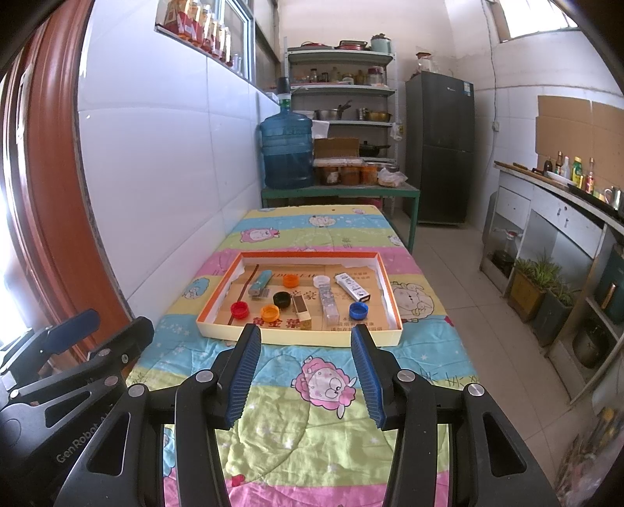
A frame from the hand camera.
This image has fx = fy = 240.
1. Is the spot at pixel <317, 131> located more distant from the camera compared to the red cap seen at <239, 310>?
Yes.
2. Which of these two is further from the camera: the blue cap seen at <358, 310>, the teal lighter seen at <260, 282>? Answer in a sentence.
Of the blue cap seen at <358, 310> and the teal lighter seen at <260, 282>, the more remote from the camera is the teal lighter.
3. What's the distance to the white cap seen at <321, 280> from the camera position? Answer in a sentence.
The z-distance from the camera to the white cap seen at <321, 280> is 448 millimeters.
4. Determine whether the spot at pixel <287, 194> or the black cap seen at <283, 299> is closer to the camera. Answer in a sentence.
For the spot at pixel <287, 194> versus the black cap seen at <283, 299>, closer to the camera is the black cap seen at <283, 299>.
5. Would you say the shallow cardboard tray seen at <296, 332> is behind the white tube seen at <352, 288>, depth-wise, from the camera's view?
No.
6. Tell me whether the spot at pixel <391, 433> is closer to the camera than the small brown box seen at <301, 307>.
Yes.
